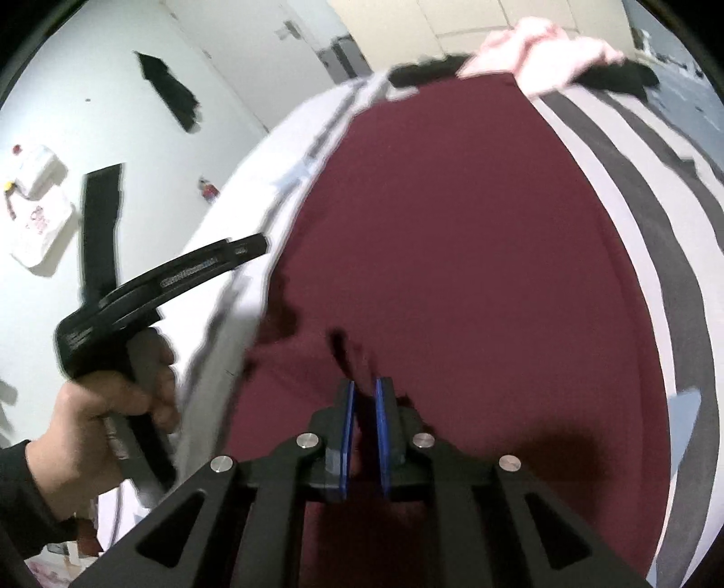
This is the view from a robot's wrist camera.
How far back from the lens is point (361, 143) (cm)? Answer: Roughly 28.2 centimetres
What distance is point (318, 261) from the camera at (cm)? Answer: Roughly 20.1 centimetres
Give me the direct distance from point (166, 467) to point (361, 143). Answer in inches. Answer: Roughly 13.8 inches
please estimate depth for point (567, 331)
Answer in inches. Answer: Roughly 4.2 inches
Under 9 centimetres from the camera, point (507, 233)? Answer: No
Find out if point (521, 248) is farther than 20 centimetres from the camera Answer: No
